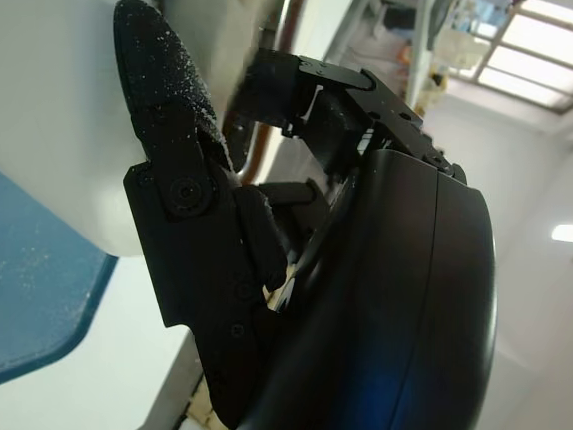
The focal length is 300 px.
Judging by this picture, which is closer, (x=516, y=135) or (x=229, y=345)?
(x=229, y=345)

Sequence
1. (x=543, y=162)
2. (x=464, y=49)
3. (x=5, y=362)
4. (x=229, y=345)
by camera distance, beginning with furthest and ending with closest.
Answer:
(x=543, y=162) > (x=464, y=49) > (x=5, y=362) > (x=229, y=345)

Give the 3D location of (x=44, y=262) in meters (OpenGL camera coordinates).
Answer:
(-0.226, -0.044, -0.274)

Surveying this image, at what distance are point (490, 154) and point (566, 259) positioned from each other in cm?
154.1

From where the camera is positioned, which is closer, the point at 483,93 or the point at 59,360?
the point at 59,360

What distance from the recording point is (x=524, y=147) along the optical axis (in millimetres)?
3963

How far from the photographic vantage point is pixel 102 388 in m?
0.455

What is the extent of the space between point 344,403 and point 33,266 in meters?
0.322

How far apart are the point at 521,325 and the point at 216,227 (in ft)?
14.076

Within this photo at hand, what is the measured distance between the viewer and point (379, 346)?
0.191 feet

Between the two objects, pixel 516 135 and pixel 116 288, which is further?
pixel 516 135

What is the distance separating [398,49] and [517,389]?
3451mm

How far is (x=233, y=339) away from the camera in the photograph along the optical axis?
71mm

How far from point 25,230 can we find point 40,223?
0.039 feet

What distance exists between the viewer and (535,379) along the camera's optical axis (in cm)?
285.5

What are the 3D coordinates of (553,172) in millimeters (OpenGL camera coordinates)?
(3448, 549, -3895)

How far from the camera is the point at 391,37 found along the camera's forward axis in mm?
2544

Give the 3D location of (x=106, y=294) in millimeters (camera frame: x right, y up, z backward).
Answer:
(-219, -97, -360)

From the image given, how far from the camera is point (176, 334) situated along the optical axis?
57.9cm

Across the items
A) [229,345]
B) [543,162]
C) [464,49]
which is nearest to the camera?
[229,345]

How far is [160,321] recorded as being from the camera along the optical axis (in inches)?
19.66

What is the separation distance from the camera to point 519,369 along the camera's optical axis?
3.054m

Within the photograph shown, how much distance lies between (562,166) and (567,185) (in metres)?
0.386
